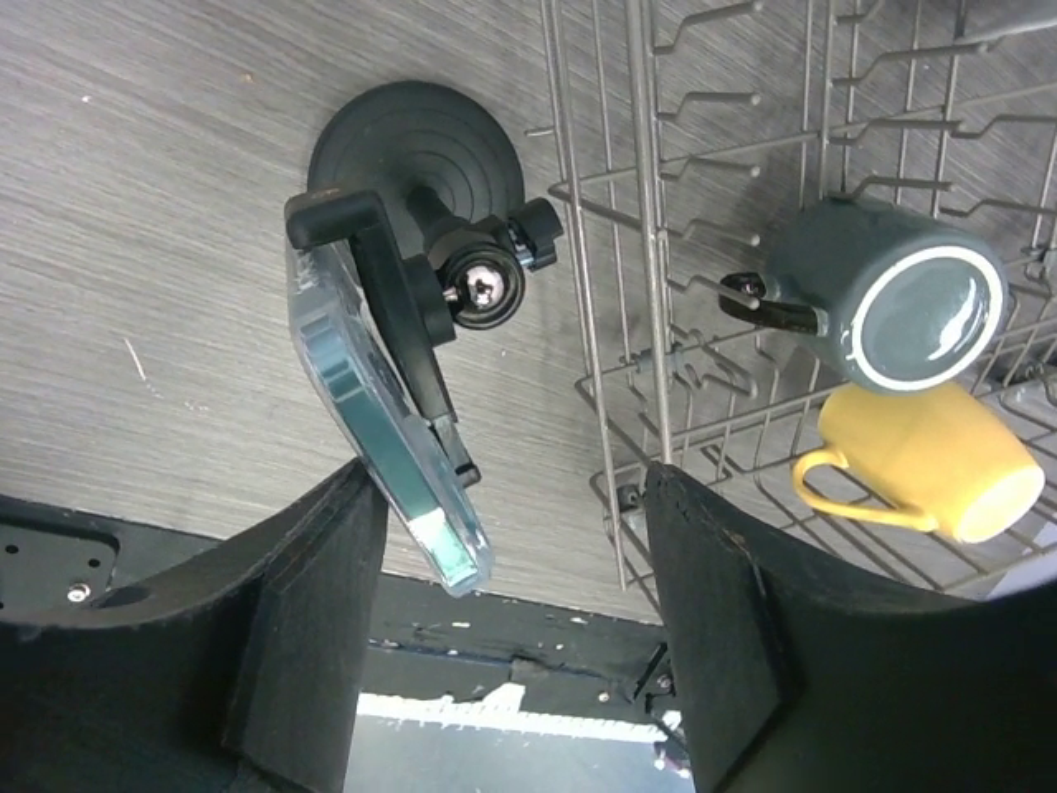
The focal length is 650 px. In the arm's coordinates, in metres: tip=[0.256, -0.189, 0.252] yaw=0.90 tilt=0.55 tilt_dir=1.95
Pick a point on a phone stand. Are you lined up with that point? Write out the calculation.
Phone stand: at (418, 151)
Where the gripper would land: (393, 270)
Gap right in the picture ≈ 0.015 m
Gap up in the picture ≈ 0.063 m
Picture right, in the arm's axes = (cos(yaw), sin(yaw)) = (cos(0.90), sin(0.90)) = (0.622, 0.783)
Picture up, in the arm's axes = (-sin(yaw), cos(yaw)) = (-0.783, 0.622)
Move = gap right * picture right + gap up * picture up = 0.015 * (0.622, 0.783) + 0.063 * (-0.783, 0.622) = (-0.040, 0.051) m
New position = tip + move = (0.256, -0.189) + (-0.040, 0.051) = (0.216, -0.138) m
Distance to move = sqrt((-0.040)^2 + 0.051^2) = 0.065 m
Lined up (within 0.02 m)? 0.065 >= 0.02, so no
